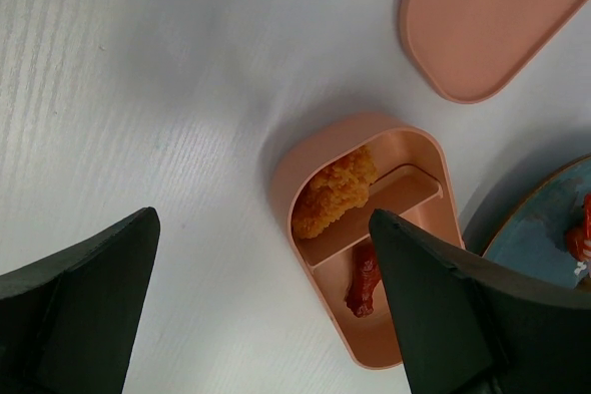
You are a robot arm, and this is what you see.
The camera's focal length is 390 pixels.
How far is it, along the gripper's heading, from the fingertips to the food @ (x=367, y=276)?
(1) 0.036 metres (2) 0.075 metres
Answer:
(1) 0.036 metres
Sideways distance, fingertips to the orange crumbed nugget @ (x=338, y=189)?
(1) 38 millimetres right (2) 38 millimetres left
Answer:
(1) 38 millimetres right
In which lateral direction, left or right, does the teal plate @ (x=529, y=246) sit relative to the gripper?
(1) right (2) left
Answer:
(1) right
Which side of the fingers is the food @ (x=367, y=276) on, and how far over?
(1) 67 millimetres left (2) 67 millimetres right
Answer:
(2) 67 millimetres right
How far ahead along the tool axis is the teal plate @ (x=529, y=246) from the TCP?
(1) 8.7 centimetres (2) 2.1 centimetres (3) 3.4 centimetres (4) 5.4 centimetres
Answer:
(1) 8.7 centimetres
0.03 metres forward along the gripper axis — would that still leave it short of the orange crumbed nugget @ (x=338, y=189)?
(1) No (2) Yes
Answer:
(2) Yes
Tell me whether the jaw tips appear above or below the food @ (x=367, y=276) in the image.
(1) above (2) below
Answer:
(1) above
